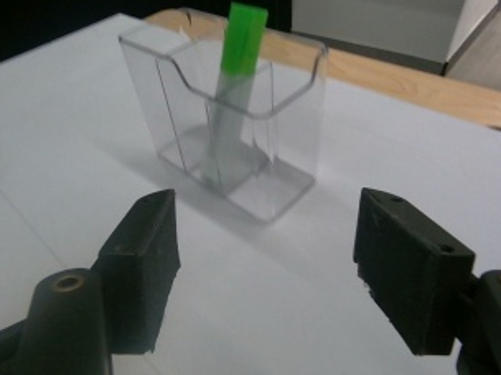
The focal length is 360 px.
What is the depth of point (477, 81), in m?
1.503
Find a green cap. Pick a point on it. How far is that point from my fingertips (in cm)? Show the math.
Where the fingertips would meet: pixel (263, 216), depth ≈ 11.2 cm
Green cap: pixel (246, 17), depth ≈ 21.1 cm
Forward = object depth - fingertip depth = 21.1 - 11.2 = 9.9 cm
Right of the fingertips ≈ -0.2 cm
Down from the fingertips ≈ -11.2 cm
Total distance = √(forward² + right² + down²) = √(9.9² + (-0.2)² + (-11.2)²) = 14.9 cm
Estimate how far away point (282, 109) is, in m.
0.185
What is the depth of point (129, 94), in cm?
38.3
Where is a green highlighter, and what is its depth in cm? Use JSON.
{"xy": [226, 165], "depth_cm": 23.0}
